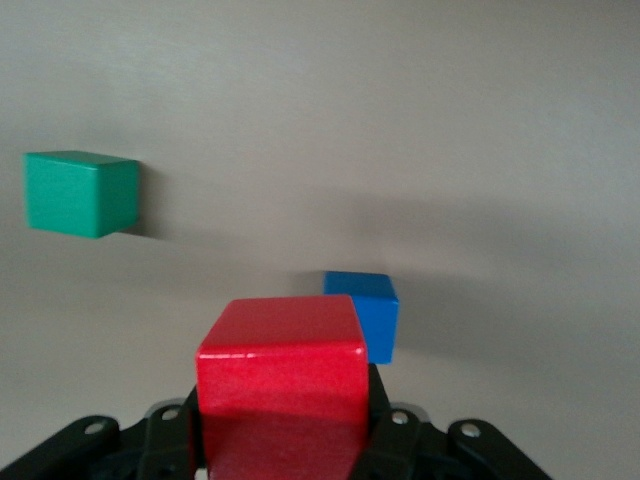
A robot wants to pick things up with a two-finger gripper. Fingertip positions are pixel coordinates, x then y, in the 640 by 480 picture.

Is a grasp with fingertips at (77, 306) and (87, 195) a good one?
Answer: No

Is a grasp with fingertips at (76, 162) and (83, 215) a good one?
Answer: No

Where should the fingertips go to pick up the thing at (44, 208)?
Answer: [[66, 134], [120, 241]]

